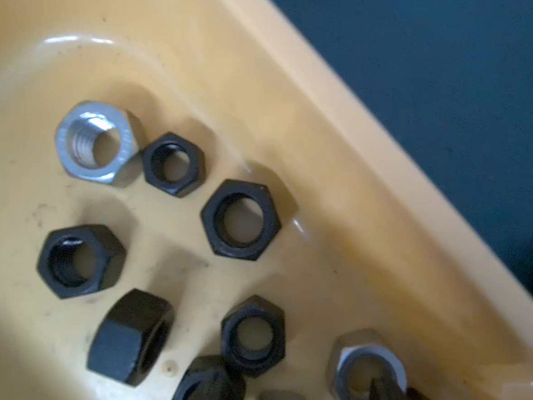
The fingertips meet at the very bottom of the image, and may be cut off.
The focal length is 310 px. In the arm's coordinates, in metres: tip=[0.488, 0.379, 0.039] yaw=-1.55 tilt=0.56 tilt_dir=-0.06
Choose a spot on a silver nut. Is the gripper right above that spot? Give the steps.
Silver nut: pixel (362, 358)
Going straight down, the gripper lands at: (290, 387)
Error right in the image: about 0.024 m
Error up in the image: about 0.010 m
Image right, in the arm's axes = (cos(yaw), sin(yaw)) = (cos(-1.55), sin(-1.55)) = (0.021, -1.000)
Image up, in the arm's axes = (-sin(yaw), cos(yaw)) = (1.000, 0.021)
Move = error right * image right + error up * image up = 0.024 * (0.021, -1.000) + 0.010 * (1.000, 0.021) = (0.011, -0.024) m
New position = tip + move = (0.488, 0.379) + (0.011, -0.024) = (0.499, 0.355) m
Distance to move = sqrt(0.011^2 + (-0.024)^2) = 0.026 m
Lined up (within 0.02 m)? 0.026 >= 0.02, so no
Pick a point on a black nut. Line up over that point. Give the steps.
Black nut: pixel (57, 269)
Going straight down, the gripper lands at: (290, 387)
Error right in the image: about -0.074 m
Error up in the image: about 0.038 m
Image right, in the arm's axes = (cos(yaw), sin(yaw)) = (cos(-1.55), sin(-1.55)) = (0.021, -1.000)
Image up, in the arm's axes = (-sin(yaw), cos(yaw)) = (1.000, 0.021)
Move = error right * image right + error up * image up = -0.074 * (0.021, -1.000) + 0.038 * (1.000, 0.021) = (0.036, 0.075) m
New position = tip + move = (0.488, 0.379) + (0.036, 0.075) = (0.524, 0.454) m
Distance to move = sqrt(0.036^2 + 0.075^2) = 0.083 m
Lined up before moving (within 0.02 m)? 0.083 >= 0.02, so no
